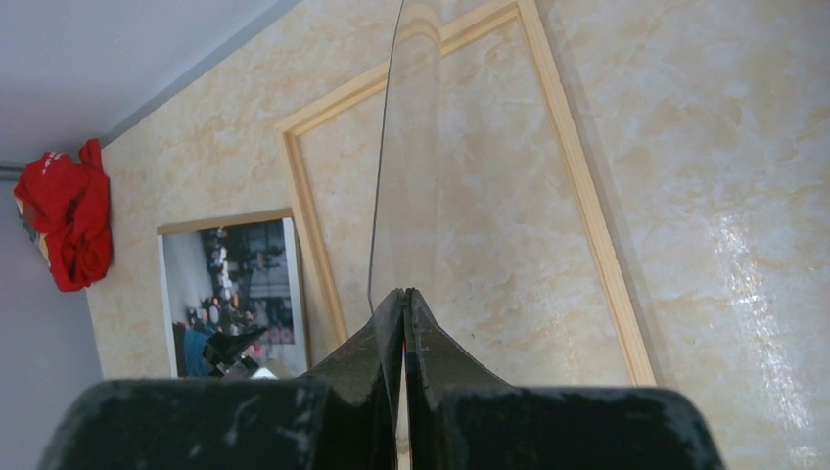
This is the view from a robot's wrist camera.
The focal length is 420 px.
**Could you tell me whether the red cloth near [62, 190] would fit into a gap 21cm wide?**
Yes.

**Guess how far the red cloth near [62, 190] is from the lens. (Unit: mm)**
Approximately 721mm.

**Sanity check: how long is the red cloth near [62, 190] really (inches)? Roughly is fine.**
Approximately 9in.

